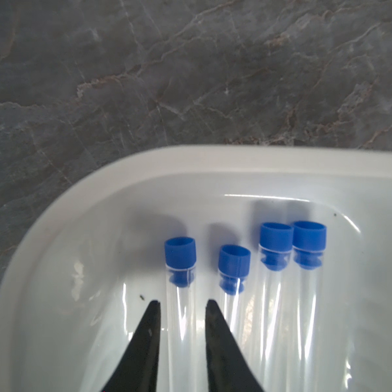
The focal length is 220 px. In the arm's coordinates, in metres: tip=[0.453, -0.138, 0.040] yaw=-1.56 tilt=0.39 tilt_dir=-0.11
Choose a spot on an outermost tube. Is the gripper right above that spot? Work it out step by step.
Outermost tube: pixel (182, 326)
Spot straight below the gripper: (178, 289)
Error right in the picture ≈ 0.002 m
Error up in the picture ≈ -0.020 m
Picture right, in the arm's axes = (cos(yaw), sin(yaw)) = (cos(-1.56), sin(-1.56)) = (0.011, -1.000)
Picture up, in the arm's axes = (-sin(yaw), cos(yaw)) = (1.000, 0.011)
Move = error right · picture right + error up · picture up = 0.002 · (0.011, -1.000) + (-0.020) · (1.000, 0.011) = (-0.020, -0.002) m
New position = tip + move = (0.453, -0.138) + (-0.020, -0.002) = (0.433, -0.140) m
Distance to move = √((-0.020)² + (-0.002)²) = 0.02010 m
Lined up (within 0.02 m)? 0.02010 ≥ 0.02, so no
